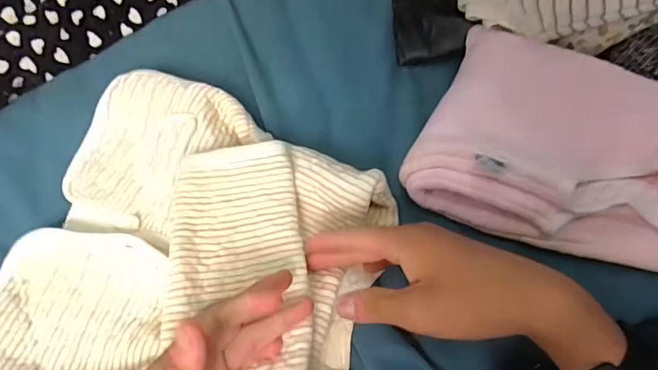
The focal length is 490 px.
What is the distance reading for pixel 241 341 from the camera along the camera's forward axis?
0.306 m

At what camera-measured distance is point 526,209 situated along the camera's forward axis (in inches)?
13.77

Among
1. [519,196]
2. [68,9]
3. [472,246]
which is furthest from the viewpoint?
[68,9]

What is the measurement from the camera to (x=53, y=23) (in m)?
0.480

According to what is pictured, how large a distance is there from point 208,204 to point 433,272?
17.6cm

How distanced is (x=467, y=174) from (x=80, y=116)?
0.349 meters

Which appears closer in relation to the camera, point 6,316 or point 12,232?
point 6,316

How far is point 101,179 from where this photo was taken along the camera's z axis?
16.55 inches

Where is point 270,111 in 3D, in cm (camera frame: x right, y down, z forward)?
(-5.1, -6.4, 44.3)

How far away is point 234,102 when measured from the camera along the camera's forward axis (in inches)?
16.57

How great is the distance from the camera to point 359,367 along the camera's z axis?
340mm

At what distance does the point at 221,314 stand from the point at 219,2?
34.7 centimetres

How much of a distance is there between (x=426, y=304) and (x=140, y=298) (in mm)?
212

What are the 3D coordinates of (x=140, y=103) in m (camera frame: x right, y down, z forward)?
(-0.158, -0.067, 0.430)

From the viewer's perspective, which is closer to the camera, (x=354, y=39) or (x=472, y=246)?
(x=472, y=246)

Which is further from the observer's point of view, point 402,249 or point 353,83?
point 353,83

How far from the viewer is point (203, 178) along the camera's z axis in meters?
0.373

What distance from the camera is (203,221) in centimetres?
36.2

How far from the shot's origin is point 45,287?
1.219ft

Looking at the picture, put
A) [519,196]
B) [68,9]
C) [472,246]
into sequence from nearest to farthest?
[472,246] → [519,196] → [68,9]

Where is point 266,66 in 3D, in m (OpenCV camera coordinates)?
(-0.057, -0.108, 0.468)

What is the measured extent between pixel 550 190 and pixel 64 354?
358 mm

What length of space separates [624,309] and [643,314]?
0.014 meters
